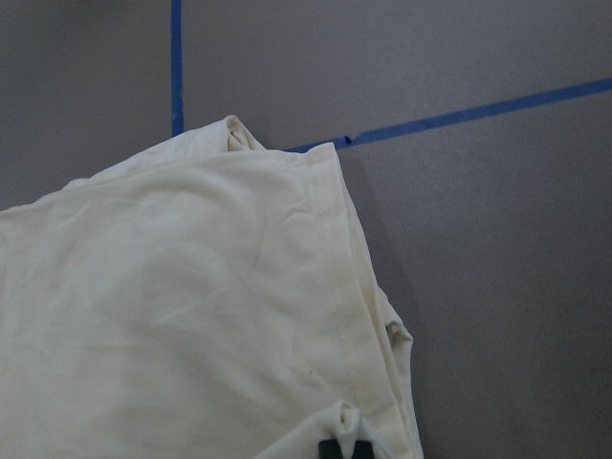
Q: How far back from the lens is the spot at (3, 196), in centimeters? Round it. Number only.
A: 35
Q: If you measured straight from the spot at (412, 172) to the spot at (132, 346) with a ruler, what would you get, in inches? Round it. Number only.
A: 8
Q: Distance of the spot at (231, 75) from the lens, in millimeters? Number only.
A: 370
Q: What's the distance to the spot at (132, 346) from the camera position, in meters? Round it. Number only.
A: 0.26
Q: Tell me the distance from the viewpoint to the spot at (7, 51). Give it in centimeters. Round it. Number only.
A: 44
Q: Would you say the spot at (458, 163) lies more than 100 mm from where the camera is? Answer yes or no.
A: Yes
